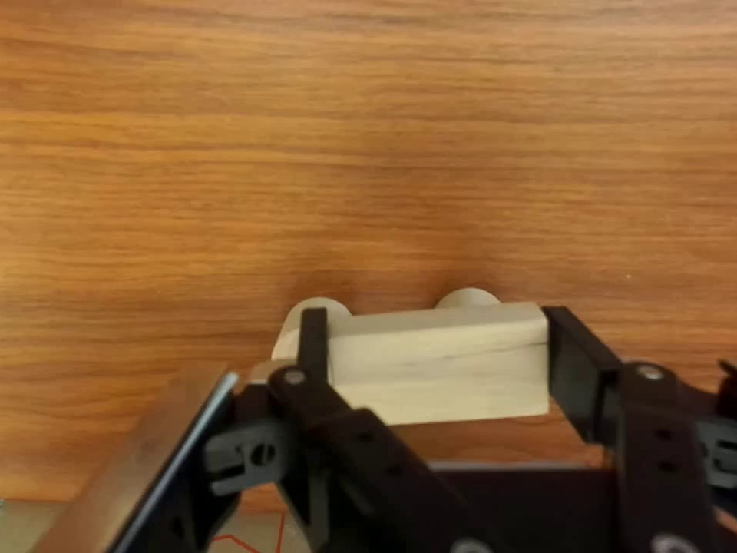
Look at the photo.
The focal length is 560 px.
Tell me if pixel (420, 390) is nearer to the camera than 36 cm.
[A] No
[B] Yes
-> B
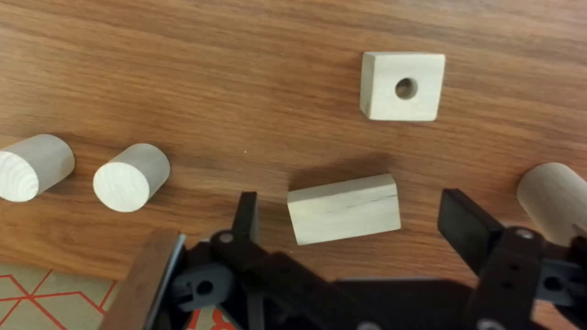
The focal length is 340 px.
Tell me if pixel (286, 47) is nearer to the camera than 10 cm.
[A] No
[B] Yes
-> A
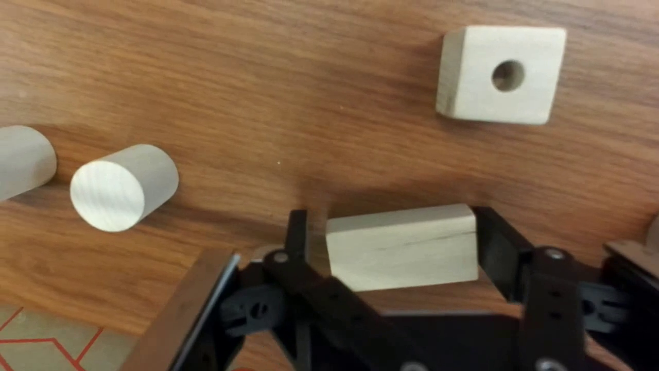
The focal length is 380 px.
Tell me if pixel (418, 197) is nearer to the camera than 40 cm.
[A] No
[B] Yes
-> B
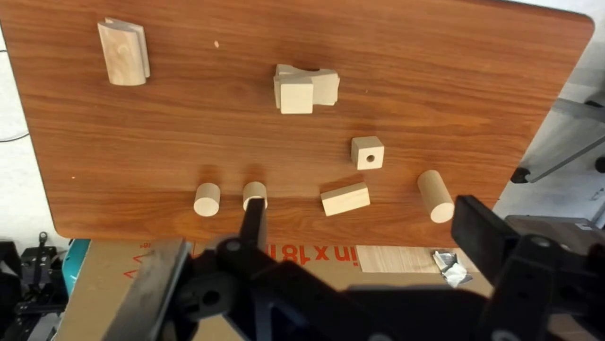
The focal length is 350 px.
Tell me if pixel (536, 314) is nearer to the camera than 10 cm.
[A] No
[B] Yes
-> B
